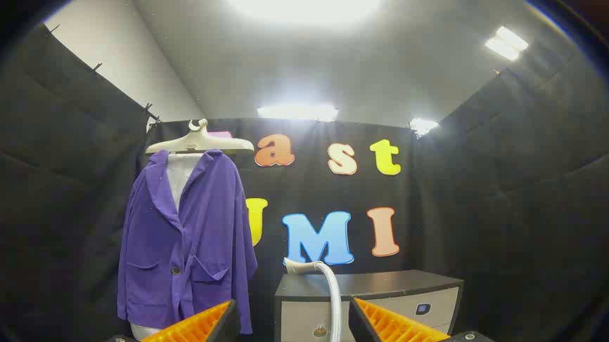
can see the purple jacket:
Yes
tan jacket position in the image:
Not in view
the cabinet camera depth:
57 centimetres
